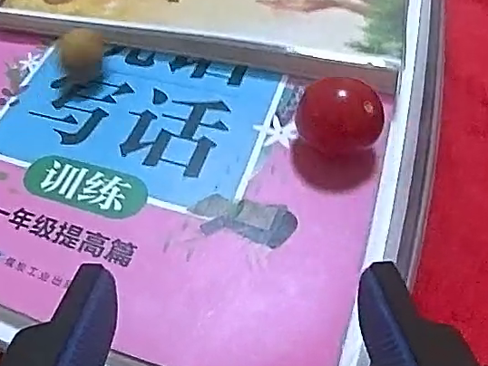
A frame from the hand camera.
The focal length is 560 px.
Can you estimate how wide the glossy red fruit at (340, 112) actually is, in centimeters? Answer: Approx. 3.2 cm
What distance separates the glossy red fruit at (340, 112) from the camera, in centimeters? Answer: Approx. 19.4 cm
